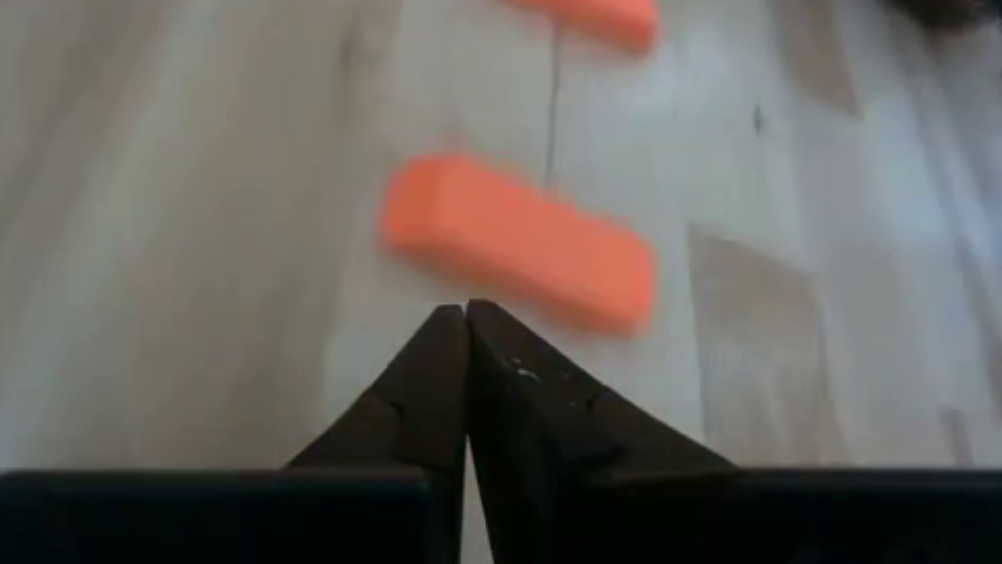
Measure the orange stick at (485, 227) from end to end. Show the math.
True size ≈ 6.2 cm
Edges: (389, 185), (651, 300)
Size in the image = √((651 − 389)² + (300 − 185)²) = 286 px
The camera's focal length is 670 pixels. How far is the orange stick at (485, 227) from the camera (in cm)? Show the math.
Distance from the camera = focal length × true size / size in the image = 670 × 6.2 / 286 = 14.5 cm
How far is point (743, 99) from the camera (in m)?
0.211
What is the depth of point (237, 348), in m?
0.112
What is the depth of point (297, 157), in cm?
13.2
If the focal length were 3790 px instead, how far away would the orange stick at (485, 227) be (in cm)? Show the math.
Distance from the camera = focal length × true size / size in the image = 3790 × 6.2 / 286 = 82.2 cm
